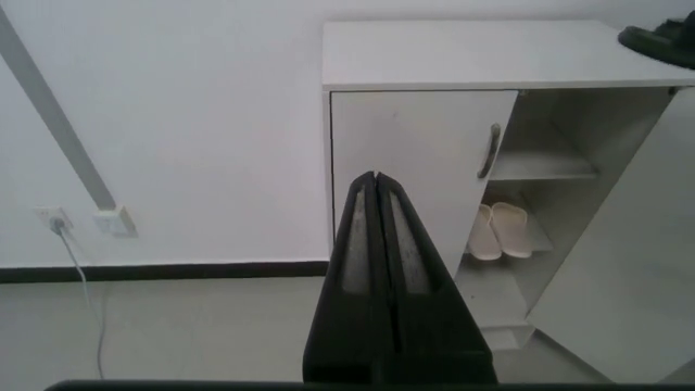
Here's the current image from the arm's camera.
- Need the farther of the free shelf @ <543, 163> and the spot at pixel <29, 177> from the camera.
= spot at pixel <29, 177>
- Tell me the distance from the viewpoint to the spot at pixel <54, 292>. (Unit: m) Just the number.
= 0.942
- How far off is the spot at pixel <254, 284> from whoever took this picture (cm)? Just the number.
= 96.2
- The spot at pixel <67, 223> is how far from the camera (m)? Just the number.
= 0.824
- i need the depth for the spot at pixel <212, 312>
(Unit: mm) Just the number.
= 909
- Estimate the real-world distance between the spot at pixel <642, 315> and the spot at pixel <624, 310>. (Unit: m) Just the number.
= 0.023
